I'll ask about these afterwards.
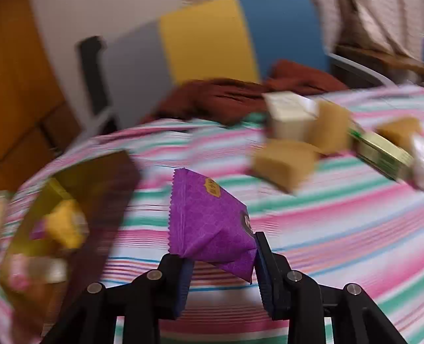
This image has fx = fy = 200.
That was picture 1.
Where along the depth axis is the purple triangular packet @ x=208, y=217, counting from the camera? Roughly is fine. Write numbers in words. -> nine centimetres
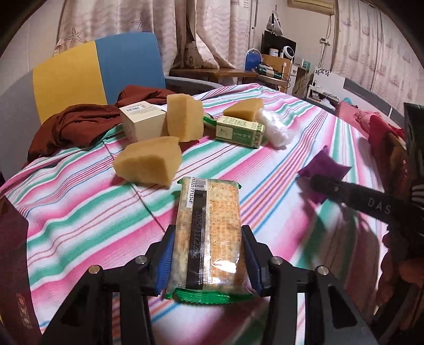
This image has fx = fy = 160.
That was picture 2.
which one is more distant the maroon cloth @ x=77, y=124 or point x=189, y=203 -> the maroon cloth @ x=77, y=124
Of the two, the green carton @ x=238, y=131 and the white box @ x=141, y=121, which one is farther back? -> the green carton
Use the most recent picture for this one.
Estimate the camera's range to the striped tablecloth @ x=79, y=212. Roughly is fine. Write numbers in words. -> thirteen centimetres
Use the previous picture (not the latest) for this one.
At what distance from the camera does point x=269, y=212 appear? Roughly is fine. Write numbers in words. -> twenty centimetres
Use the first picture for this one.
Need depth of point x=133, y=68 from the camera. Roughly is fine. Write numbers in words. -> eighty-five centimetres
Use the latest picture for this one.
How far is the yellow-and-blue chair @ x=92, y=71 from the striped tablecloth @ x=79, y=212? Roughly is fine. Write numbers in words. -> eighty-two centimetres
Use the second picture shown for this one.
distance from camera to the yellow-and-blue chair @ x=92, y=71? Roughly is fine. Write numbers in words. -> fifty centimetres
